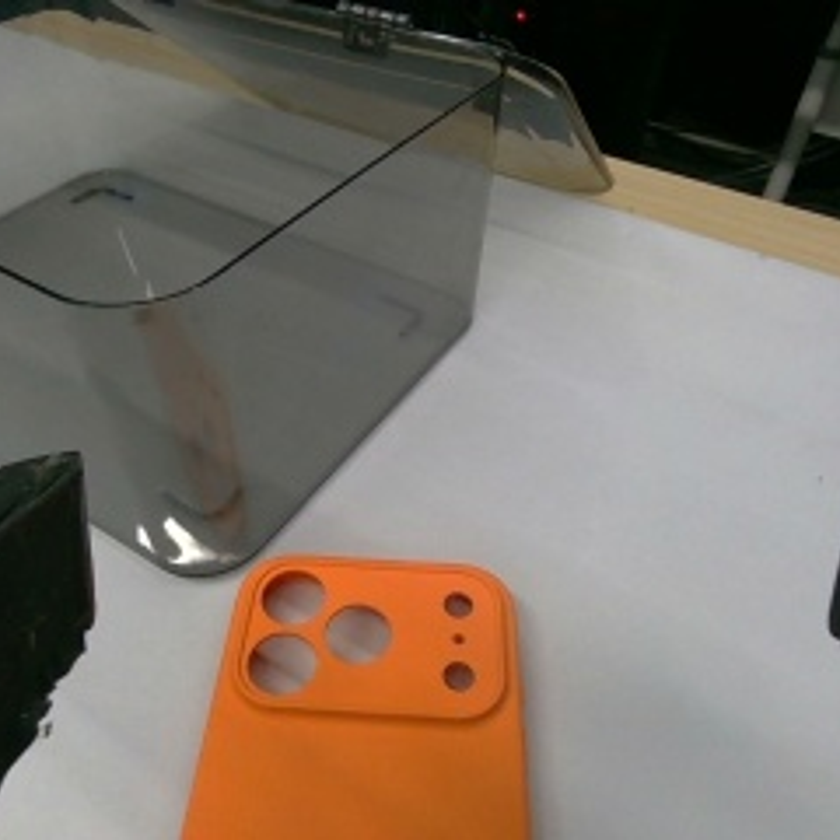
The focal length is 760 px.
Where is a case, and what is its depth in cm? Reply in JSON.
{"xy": [372, 698], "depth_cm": 17.9}
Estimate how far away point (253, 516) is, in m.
0.213
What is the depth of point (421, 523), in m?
0.233
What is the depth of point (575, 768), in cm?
18.1
